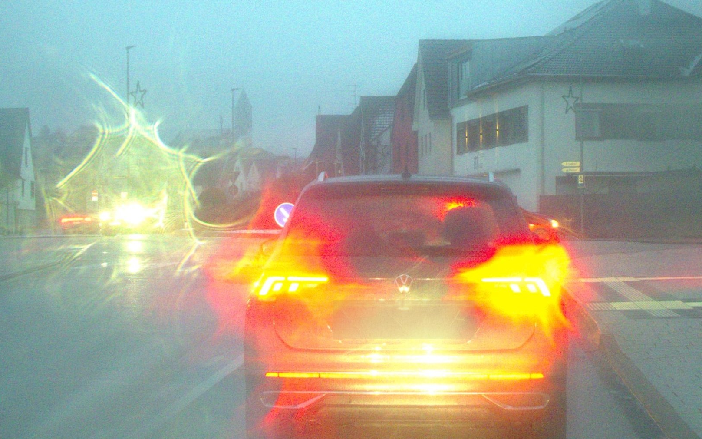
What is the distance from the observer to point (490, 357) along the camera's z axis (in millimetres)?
7624

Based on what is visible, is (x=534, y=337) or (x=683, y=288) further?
(x=683, y=288)

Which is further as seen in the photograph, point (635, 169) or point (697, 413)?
point (635, 169)

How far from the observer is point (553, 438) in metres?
7.60

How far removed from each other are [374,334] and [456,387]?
1.63 feet

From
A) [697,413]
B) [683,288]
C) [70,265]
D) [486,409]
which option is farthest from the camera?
[70,265]

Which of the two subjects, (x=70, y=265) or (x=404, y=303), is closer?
(x=404, y=303)

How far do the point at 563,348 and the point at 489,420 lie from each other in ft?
1.74

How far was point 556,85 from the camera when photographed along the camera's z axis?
68843 millimetres

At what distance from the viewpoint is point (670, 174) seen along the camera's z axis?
6947 cm

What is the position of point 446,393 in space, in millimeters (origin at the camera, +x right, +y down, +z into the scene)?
(486, 881, 7578)

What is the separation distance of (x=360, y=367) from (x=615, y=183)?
6291 centimetres

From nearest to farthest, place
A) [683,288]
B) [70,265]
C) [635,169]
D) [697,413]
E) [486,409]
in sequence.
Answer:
1. [486,409]
2. [697,413]
3. [683,288]
4. [70,265]
5. [635,169]

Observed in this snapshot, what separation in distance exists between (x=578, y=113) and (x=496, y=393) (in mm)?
62448

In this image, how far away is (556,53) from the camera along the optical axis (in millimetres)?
73164

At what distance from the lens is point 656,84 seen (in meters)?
69.8

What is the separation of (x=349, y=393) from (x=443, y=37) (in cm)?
187

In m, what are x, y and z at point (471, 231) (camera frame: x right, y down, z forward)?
(0.63, 0.06, 7.75)

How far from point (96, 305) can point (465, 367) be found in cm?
1192

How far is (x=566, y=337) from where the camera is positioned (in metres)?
7.65

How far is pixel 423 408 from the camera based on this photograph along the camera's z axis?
7.57m

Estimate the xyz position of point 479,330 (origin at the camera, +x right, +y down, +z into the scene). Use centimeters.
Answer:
(67, 57, 770)

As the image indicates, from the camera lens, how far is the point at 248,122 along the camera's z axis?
2582cm
